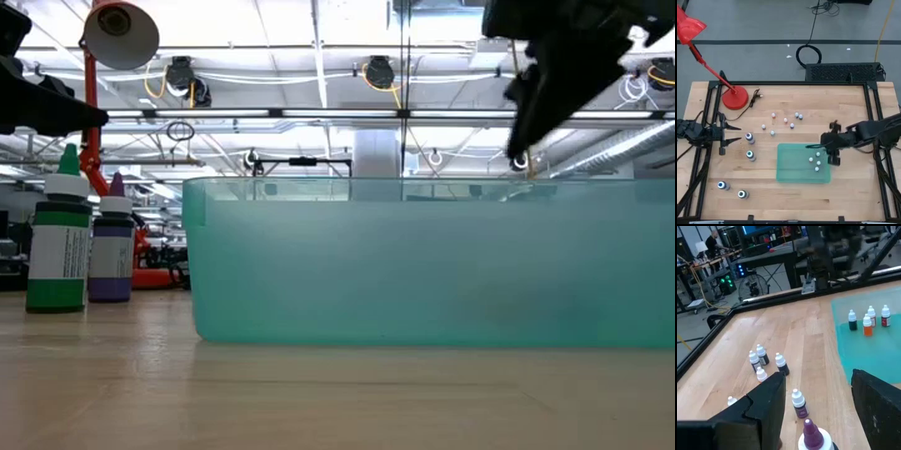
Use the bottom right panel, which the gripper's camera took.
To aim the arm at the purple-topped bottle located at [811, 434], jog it 0mm left and 59mm down.
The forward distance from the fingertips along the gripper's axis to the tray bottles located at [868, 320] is 315mm.
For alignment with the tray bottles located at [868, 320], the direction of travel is right.
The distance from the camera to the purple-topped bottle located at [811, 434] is 145mm.
